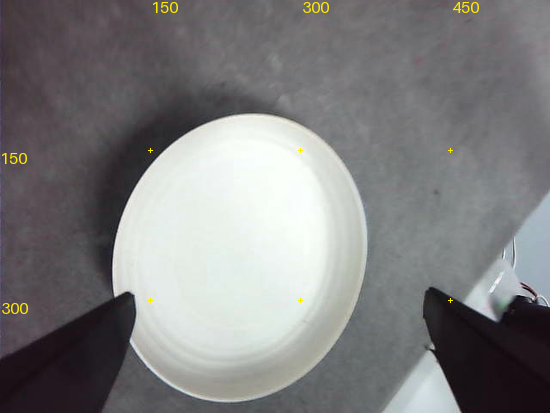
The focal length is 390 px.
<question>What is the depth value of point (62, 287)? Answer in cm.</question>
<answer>25.6</answer>
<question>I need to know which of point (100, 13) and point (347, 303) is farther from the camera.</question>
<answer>point (347, 303)</answer>
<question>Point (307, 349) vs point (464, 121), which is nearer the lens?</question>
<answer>point (307, 349)</answer>
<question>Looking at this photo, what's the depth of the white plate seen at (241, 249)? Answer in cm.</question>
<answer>29.9</answer>
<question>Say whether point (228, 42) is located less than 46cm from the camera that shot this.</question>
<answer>Yes</answer>
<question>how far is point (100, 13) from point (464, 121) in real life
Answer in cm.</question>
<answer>35.6</answer>
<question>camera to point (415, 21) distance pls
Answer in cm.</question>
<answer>38.0</answer>
